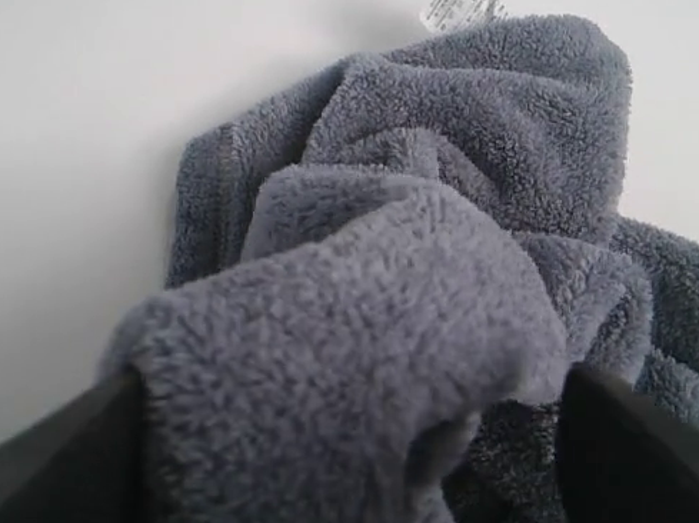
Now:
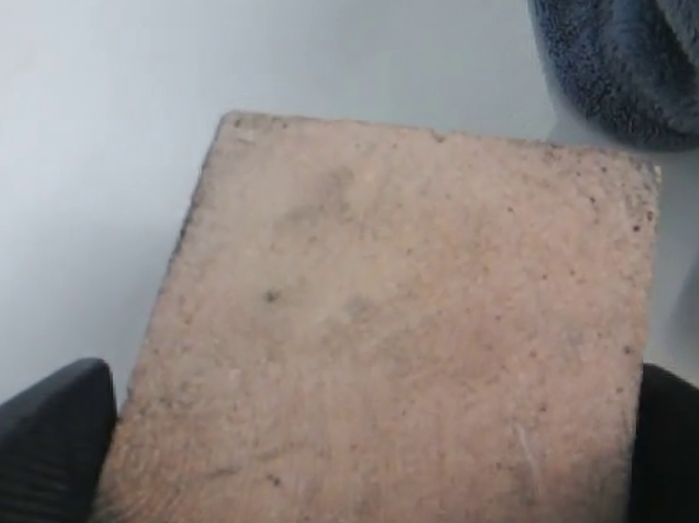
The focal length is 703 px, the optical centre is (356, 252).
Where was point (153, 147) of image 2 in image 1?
out of view
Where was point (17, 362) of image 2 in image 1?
out of view
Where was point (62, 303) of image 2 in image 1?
out of view
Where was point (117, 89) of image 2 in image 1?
out of view
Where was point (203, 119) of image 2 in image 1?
out of view
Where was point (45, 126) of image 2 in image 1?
out of view
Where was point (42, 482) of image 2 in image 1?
on the gripper
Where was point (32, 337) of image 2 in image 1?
out of view
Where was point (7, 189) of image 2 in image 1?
out of view
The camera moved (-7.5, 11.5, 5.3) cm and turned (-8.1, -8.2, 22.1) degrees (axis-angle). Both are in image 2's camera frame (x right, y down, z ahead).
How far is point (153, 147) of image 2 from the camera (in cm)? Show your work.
In image 1: out of view, so can't triangulate
Depth ≈ 20.9 cm
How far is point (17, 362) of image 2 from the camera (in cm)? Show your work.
In image 1: out of view, so can't triangulate
Depth ≈ 20.3 cm
